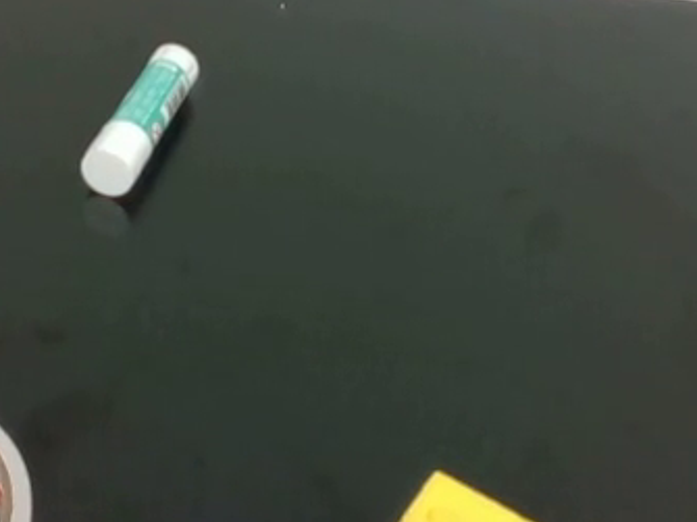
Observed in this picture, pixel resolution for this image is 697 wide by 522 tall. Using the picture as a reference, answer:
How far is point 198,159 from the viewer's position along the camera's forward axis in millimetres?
514

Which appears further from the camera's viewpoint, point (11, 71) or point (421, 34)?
point (421, 34)

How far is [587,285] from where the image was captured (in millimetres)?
500

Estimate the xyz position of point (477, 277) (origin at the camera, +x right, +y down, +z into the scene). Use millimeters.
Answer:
(50, 7, 492)

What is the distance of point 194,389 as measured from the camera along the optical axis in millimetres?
418

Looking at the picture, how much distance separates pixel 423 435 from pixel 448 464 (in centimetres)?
1.4

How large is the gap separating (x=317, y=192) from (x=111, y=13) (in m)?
0.15

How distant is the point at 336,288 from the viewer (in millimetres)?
471

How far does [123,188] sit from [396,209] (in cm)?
11.1

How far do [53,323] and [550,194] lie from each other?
0.23m

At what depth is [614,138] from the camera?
0.59 m

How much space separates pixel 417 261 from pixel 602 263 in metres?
0.08

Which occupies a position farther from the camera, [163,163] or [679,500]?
[163,163]

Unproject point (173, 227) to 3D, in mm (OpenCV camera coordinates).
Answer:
(-67, -13, 479)

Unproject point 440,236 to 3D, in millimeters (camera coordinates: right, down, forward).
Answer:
(37, -10, 506)

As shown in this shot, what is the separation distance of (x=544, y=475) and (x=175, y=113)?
22.4 cm

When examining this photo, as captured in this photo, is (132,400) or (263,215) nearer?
(132,400)

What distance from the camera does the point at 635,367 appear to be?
0.47m

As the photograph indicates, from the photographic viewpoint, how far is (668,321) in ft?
1.62

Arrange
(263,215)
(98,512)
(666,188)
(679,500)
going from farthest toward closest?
1. (666,188)
2. (263,215)
3. (679,500)
4. (98,512)

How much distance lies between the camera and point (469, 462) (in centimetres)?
41.9

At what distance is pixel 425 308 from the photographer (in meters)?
0.47

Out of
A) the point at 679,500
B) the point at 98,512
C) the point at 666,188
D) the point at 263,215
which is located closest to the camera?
the point at 98,512
